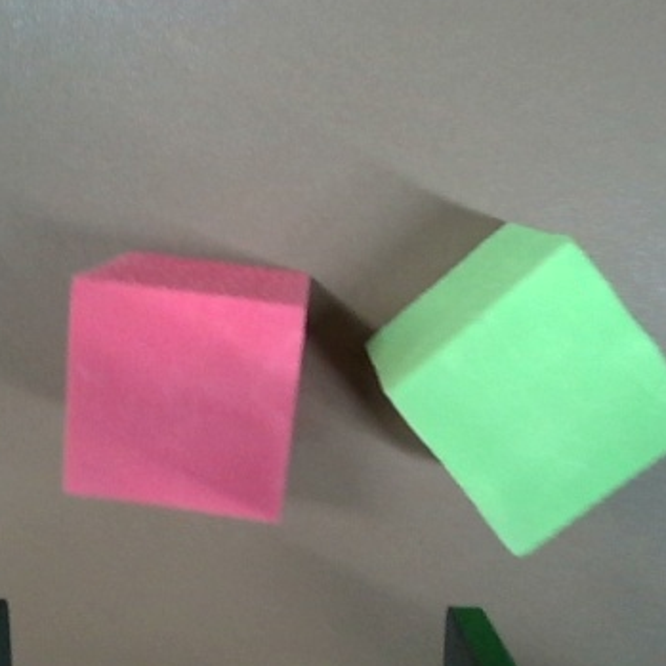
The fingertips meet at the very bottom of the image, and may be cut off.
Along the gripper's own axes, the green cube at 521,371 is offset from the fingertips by 7.2 cm to the right, 5.9 cm up and 2.6 cm forward.
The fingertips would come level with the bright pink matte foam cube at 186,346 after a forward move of 3.0 cm.
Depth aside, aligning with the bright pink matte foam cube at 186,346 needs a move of 1.2 cm to the left and 6.5 cm up.
